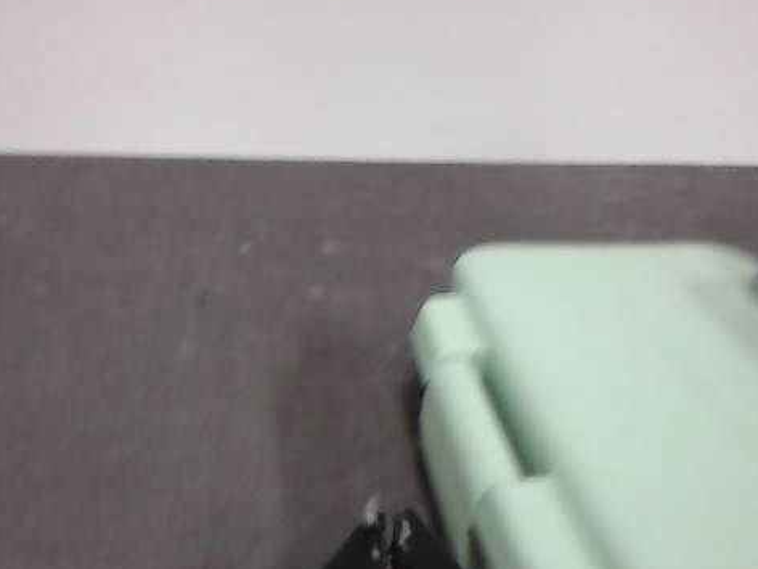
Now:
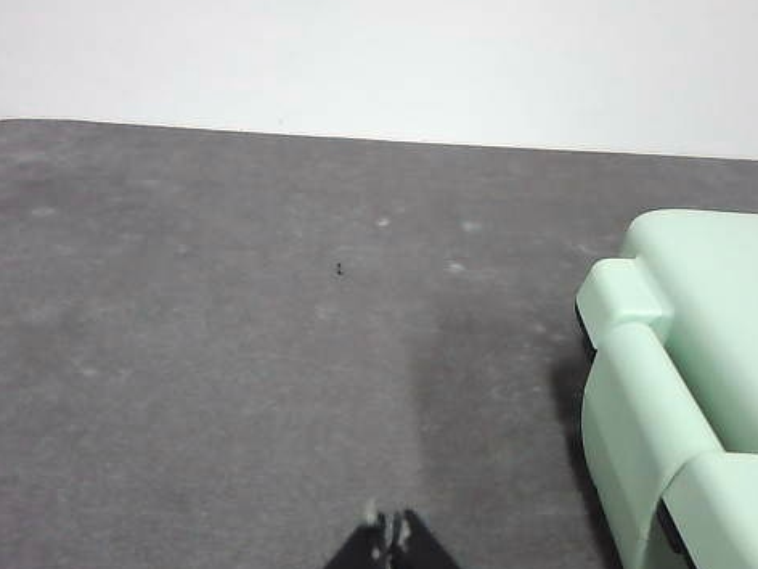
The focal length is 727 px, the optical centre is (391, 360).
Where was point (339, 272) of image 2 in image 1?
[201, 305]
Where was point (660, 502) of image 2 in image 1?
[473, 522]
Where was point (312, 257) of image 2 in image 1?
[174, 290]
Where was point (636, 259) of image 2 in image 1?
[460, 296]
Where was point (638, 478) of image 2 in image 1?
[457, 500]
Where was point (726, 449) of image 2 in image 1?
[524, 473]
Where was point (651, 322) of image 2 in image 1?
[469, 357]
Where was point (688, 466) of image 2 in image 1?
[488, 494]
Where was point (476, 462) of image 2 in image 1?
[332, 486]
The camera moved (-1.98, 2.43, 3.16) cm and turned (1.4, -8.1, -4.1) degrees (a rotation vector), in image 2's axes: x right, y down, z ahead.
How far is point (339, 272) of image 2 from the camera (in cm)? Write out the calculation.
In image 1: (201, 305)
Lens distortion: small
Corrected for the turn = (201, 305) rotated by (-1.4, 8.1, 4.1) degrees = (311, 315)
Shift in y = 315 - 272 = 43 px
Pixels from centre = 315 - 360 = -45 px
Depth = (focal length × move down - pixels from centre × move ahead) / shift = (727 × 2.43 - (-45) × 3.16) / 43 = (1766.61 - (-142.2)) / 43 = 1908.81 / 43 = 44.4 cm
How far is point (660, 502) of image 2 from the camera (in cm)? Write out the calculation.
In image 1: (473, 522)
Lens distortion: small
Corrected for the turn = (473, 522) rotated by (-1.4, 8.1, 4.1) degrees = (567, 555)
Shift in x = 567 - 660 = -93 px
Pixels from centre = 567 - 391 = 176 px
Depth = (focal length × move right - pixels from centre × move ahead) / shift = (727 × (-1.98) - 176 × 3.16) / (-93) = (-1439.46 - 556.16) / (-93) = -1995.62 / (-93) = 21.5 cm
